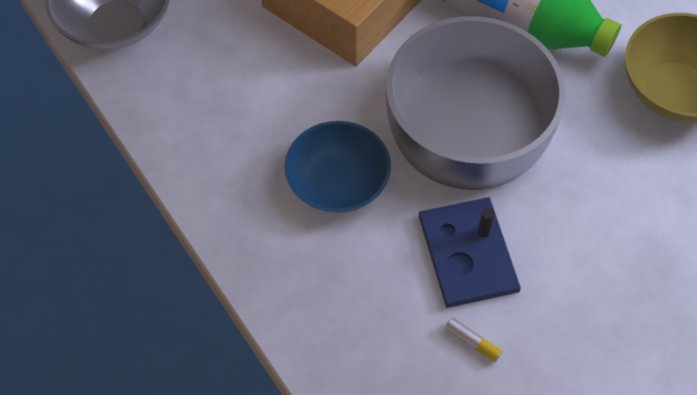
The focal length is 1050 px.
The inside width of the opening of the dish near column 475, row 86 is 13 centimetres.
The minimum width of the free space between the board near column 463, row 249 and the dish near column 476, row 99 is 1 centimetre.
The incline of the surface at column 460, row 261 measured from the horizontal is 0°.
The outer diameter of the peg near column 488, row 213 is 1 centimetre.
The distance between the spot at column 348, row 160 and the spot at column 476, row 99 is 12 centimetres.
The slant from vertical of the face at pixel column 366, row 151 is 46°.
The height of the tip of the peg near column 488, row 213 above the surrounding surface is 3 centimetres.
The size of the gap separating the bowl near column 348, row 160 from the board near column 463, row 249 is 3 centimetres.
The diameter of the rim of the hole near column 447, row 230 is 1 centimetre.
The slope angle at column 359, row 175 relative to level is 0°.
